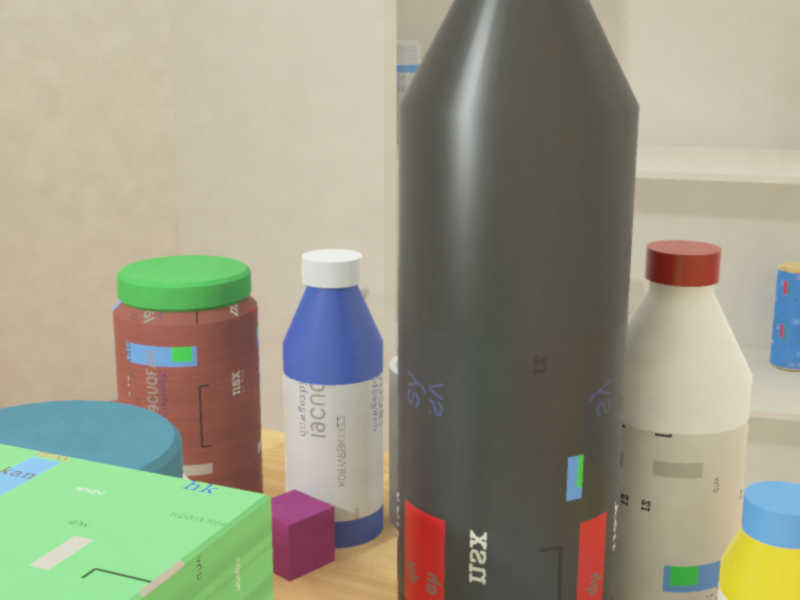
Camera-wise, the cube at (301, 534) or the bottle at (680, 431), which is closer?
bottle
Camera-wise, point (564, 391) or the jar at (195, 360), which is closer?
point (564, 391)
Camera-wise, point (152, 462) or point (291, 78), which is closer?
point (152, 462)
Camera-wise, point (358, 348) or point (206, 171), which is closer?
point (358, 348)
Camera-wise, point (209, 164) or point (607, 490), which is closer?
point (607, 490)
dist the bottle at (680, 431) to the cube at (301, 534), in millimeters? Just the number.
193
